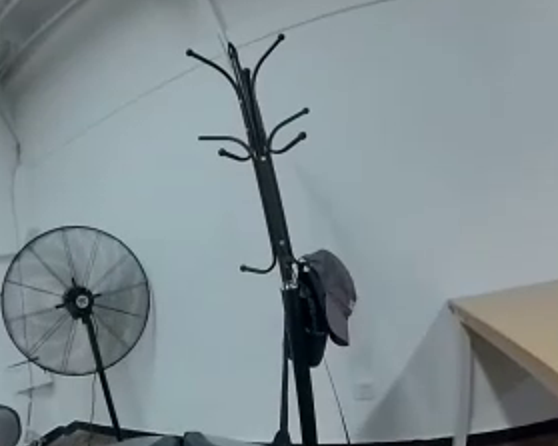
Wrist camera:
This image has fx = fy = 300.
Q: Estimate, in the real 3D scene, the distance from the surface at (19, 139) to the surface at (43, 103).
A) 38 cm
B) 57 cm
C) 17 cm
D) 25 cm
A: A) 38 cm
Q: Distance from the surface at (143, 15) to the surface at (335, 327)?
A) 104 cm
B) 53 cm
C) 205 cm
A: C) 205 cm
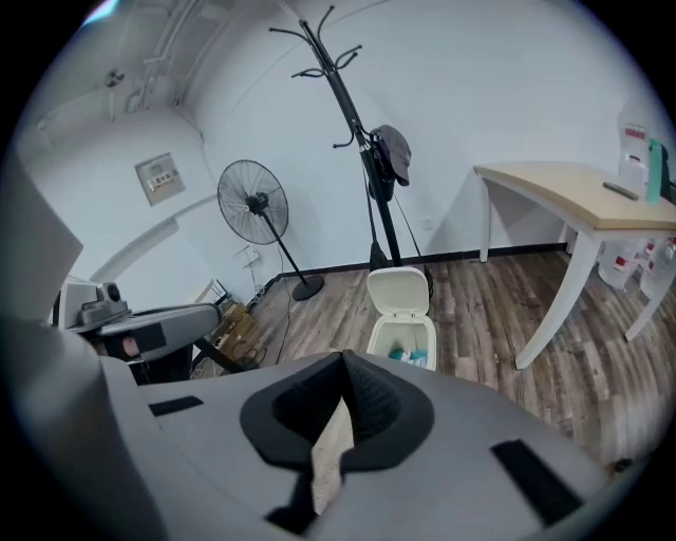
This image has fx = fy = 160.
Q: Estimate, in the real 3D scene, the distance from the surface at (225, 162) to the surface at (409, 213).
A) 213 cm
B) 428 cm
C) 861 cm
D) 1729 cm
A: A) 213 cm
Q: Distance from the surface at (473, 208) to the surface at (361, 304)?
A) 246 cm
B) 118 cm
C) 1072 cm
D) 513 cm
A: B) 118 cm
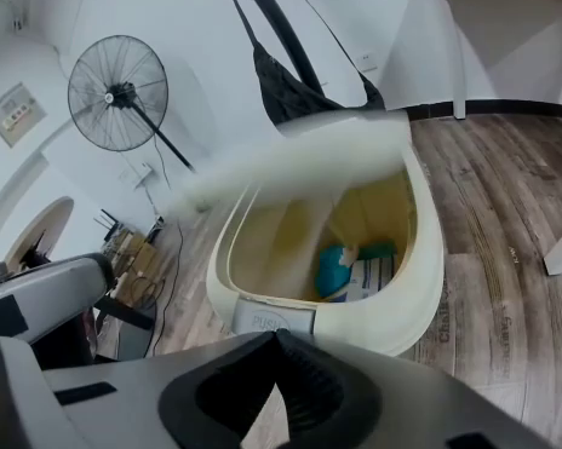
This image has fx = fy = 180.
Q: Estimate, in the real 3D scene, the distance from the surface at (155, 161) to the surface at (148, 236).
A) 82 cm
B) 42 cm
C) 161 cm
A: A) 82 cm
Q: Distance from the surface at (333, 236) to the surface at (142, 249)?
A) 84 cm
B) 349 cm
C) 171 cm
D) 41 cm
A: C) 171 cm
